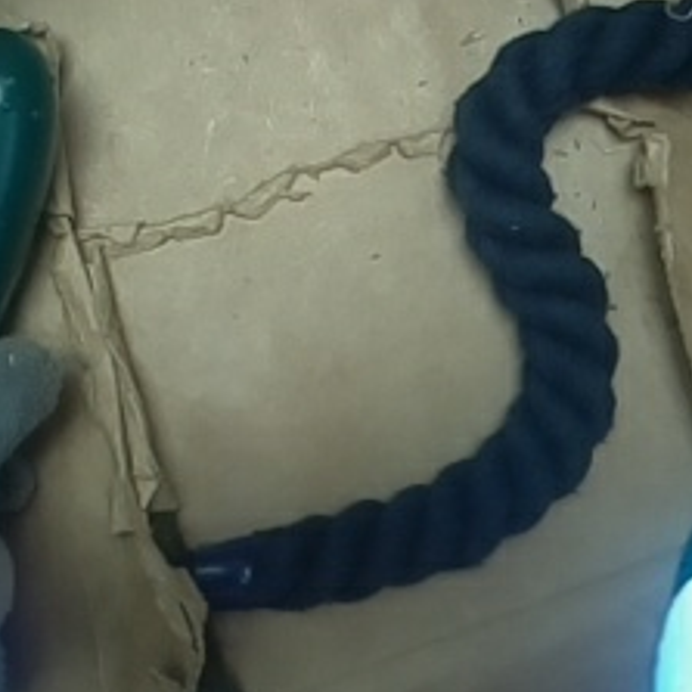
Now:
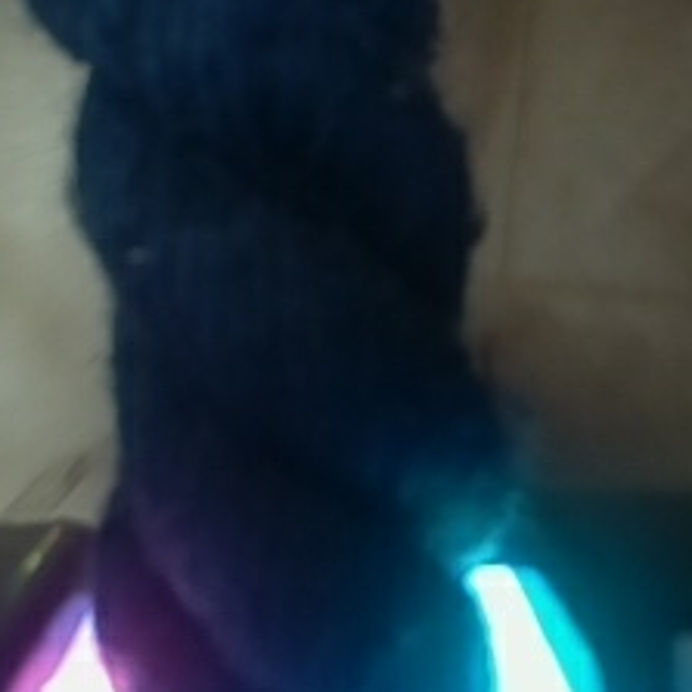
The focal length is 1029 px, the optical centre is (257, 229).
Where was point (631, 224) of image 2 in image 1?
out of view
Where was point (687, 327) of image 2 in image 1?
out of view
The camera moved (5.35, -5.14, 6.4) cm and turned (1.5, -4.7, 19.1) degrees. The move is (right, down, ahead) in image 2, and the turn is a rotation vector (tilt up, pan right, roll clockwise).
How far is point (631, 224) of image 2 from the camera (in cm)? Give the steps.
Same point in image 1: out of view, so can't triangulate
Estimated depth ≈ 11.9 cm
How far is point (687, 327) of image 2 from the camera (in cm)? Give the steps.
Same point in image 1: out of view, so can't triangulate
Estimated depth ≈ 11.9 cm
